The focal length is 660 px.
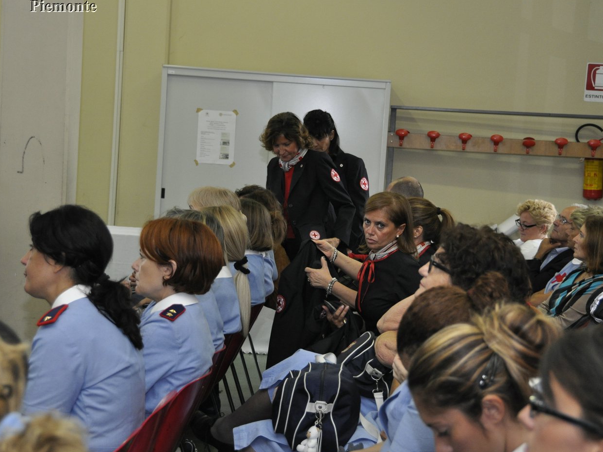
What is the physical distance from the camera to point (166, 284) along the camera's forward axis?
2.13 m

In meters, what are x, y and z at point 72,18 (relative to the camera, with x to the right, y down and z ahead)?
(-1.19, -1.08, 3.46)

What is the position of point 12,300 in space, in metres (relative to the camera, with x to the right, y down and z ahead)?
(-1.57, 0.41, 3.62)

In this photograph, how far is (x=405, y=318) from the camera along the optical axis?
64.0 inches

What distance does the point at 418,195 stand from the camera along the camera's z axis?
395 centimetres

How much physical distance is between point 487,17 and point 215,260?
189 inches

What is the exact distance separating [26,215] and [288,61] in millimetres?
3221

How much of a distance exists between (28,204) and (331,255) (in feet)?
5.44

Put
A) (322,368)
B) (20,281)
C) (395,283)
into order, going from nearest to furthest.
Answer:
(322,368) → (395,283) → (20,281)

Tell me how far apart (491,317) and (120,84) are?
17.7 feet

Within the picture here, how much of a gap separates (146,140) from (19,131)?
2692 mm

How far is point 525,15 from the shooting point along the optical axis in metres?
6.01

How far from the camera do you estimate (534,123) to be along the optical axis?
6105mm

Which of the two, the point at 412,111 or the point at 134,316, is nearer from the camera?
the point at 134,316

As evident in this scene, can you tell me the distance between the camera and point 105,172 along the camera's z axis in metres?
6.15

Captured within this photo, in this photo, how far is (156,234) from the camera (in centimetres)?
214

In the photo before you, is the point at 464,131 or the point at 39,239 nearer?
the point at 39,239

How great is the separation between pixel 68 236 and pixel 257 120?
4.12m

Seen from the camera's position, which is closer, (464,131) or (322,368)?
(322,368)

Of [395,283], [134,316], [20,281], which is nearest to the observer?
[134,316]

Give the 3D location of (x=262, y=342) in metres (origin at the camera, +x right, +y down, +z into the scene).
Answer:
(-0.29, 0.87, 4.96)

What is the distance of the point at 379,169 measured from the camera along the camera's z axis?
5.73 meters

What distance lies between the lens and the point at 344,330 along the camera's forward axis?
2.93 meters
